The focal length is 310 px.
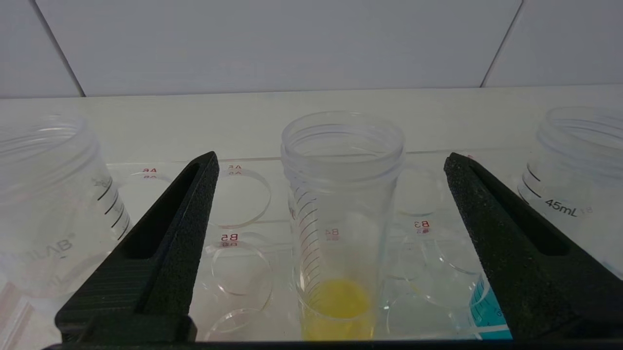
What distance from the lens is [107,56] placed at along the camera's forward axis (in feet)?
1.511

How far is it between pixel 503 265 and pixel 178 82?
51.9cm

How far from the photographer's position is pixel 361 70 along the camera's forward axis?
20.39 inches

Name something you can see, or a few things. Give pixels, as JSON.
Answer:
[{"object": "clear rack", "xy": [239, 242]}]

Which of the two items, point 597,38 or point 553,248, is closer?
point 553,248

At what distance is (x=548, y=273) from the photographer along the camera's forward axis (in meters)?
0.071

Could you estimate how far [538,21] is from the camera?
0.485m

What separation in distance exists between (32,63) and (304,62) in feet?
1.309

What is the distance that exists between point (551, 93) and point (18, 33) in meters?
0.837

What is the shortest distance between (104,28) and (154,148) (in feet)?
0.610

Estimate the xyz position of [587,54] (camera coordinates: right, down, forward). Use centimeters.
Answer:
(47.1, -20.0, 52.6)

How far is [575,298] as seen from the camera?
0.065m

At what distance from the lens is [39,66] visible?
45.9 centimetres

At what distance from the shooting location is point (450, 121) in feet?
1.592

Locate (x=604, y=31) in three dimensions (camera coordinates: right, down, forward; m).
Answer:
(0.474, -0.226, 0.500)

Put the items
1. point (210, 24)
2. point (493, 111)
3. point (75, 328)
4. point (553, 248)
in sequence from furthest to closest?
point (493, 111) → point (210, 24) → point (553, 248) → point (75, 328)

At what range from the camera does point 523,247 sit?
0.079 metres

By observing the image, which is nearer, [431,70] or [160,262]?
[160,262]
